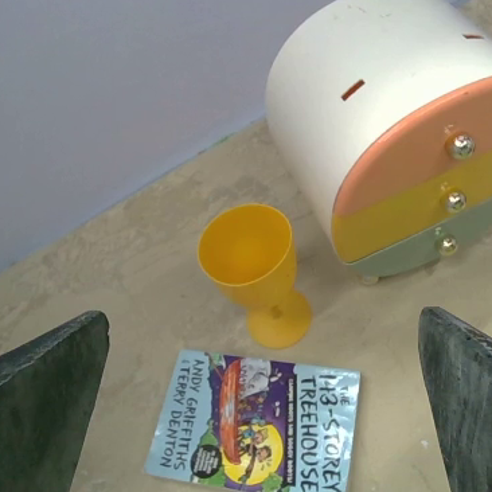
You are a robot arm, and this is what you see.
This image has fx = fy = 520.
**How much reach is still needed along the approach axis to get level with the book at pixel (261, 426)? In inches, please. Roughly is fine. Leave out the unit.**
5

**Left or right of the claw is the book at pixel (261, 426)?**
left

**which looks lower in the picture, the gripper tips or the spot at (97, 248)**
the gripper tips

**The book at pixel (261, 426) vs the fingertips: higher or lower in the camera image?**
lower

